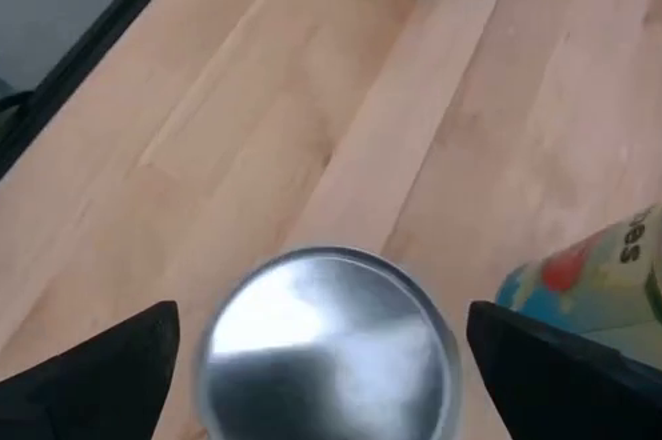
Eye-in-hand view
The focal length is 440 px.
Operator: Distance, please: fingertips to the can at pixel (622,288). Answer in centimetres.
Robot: Around 10.0 cm
